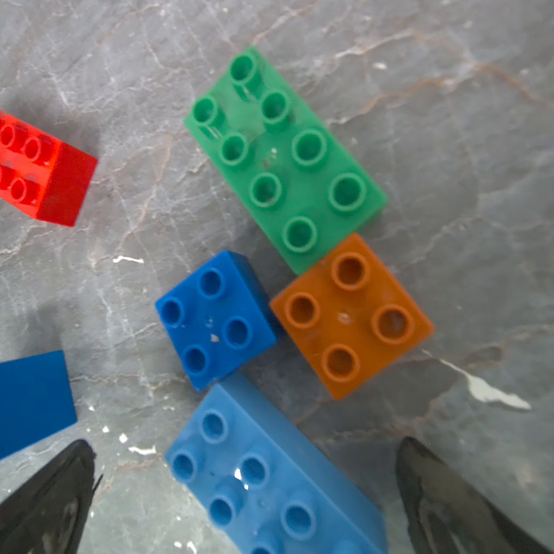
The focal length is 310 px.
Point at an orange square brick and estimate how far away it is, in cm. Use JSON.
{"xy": [352, 320], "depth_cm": 8.6}
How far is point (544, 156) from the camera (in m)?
0.09
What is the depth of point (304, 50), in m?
0.11
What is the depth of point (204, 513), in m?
0.12
